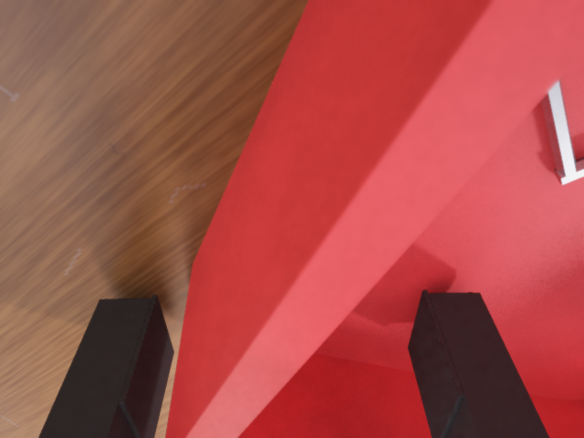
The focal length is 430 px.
<question>Estimate how far point column 492, row 238 lies from the hex key @ column 560, row 136 in the physical scene. Give it in centimetres. Leave out the unit.</question>
<answer>2.9</answer>
<question>Estimate how far point column 269, row 257 lies from point column 36, row 106 in the physical scene. Give it in centimetres. Leave out the unit.</question>
<answer>5.5</answer>
<question>Estimate how far point column 385, row 323 lies from point column 308, row 353 in the physical scene. Give it in centimetres. Leave out the unit.</question>
<answer>7.8</answer>
<question>Estimate how far point column 179, row 15 lies from point column 92, row 271 in the physical scene. Give it in centimetres. Leave out the unit.</question>
<answer>6.5</answer>
<question>Looking at this photo, would you say the hex key @ column 560, row 136 is nearer to the camera than point column 308, row 353? Write 1 for yes and 0 for no.</question>
<answer>0</answer>
<question>Estimate depth: point column 179, row 15. Give it in centimetres. Leave out the unit.</question>
<answer>6.5</answer>
<question>What's the depth to point column 92, row 271 in centimetres? Leave out the unit.</question>
<answer>10.3</answer>
